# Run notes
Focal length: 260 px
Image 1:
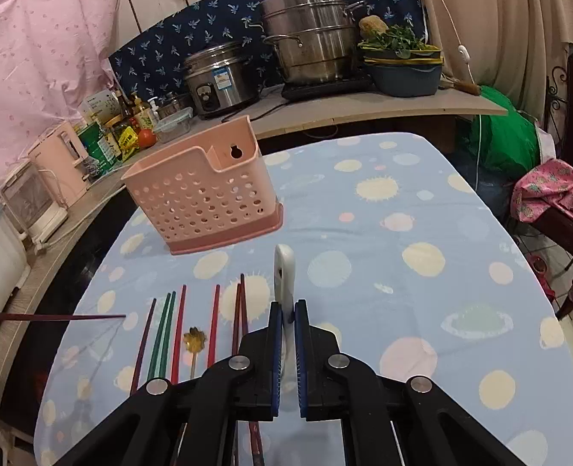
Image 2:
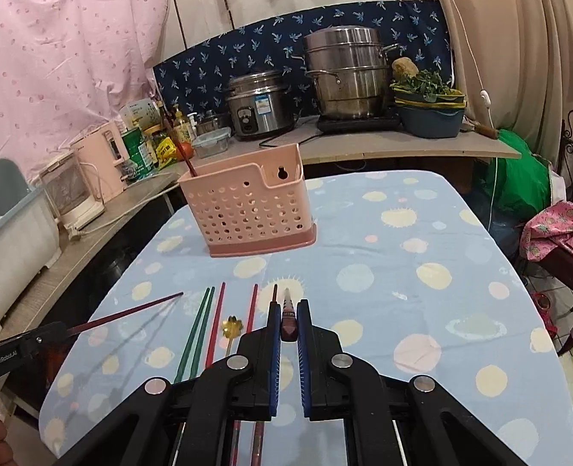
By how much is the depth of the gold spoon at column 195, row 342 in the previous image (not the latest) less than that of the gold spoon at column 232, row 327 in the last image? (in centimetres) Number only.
5.0

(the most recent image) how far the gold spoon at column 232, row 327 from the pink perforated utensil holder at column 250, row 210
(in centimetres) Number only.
16.9

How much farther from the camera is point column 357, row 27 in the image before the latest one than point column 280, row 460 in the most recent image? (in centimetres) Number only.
51.3

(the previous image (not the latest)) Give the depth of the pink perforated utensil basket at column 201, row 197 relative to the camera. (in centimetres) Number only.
31.8

